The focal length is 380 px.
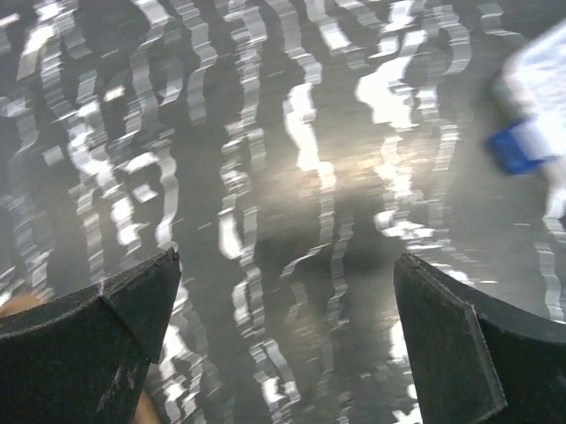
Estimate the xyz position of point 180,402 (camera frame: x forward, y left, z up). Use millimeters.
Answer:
(256, 67, -126)

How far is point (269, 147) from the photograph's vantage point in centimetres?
24.0

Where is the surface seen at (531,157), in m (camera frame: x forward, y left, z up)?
(0.200, -0.135, 0.030)

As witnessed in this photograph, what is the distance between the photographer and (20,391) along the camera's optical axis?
0.222 ft

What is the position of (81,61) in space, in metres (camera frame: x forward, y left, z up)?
(0.259, 0.132, 0.099)

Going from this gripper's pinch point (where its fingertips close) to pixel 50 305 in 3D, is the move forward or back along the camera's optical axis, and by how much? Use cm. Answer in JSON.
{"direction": "back", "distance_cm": 5.3}

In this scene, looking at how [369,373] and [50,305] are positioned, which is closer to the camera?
[50,305]

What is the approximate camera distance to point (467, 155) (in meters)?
0.22

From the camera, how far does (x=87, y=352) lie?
0.09m

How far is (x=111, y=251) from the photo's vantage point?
0.853 feet

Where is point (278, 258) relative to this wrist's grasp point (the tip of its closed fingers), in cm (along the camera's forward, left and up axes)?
(9.2, 0.3, -1.0)

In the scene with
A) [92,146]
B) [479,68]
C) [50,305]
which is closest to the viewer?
[50,305]

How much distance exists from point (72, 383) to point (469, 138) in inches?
8.73

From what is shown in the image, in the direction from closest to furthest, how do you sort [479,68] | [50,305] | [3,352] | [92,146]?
[3,352]
[50,305]
[479,68]
[92,146]

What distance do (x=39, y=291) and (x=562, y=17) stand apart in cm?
37.2

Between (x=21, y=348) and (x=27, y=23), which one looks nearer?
(x=21, y=348)

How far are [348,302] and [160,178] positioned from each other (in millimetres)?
144

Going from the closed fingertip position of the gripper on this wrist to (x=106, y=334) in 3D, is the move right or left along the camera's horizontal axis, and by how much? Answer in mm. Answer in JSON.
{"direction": "left", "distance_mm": 44}

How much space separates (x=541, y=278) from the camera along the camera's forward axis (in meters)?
0.22

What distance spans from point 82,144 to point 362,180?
0.18 m

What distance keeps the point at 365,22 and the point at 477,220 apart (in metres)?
0.14

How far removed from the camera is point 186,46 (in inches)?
9.71

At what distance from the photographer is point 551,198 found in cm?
21.3

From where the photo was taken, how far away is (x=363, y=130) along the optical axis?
0.755 feet

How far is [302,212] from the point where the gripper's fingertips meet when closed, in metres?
0.09

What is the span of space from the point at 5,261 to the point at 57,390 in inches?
9.64

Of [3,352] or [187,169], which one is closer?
[3,352]
